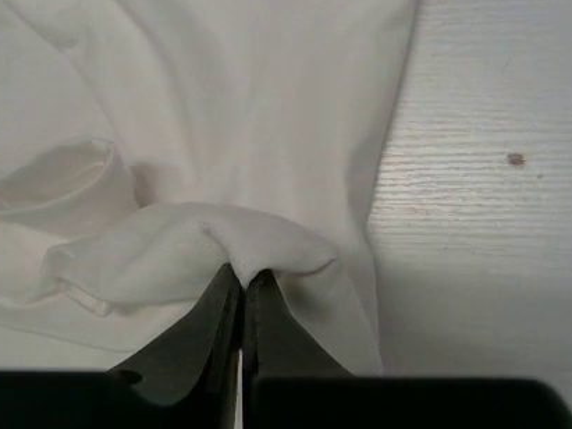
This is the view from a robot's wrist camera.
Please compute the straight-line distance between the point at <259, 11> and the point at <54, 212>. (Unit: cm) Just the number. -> 12.7
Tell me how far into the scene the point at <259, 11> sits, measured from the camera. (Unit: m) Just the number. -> 0.249
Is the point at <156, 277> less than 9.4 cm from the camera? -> No.
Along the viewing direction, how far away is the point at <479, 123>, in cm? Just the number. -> 22.3
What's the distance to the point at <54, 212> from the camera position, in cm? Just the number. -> 20.7
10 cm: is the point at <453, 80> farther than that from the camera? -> Yes.
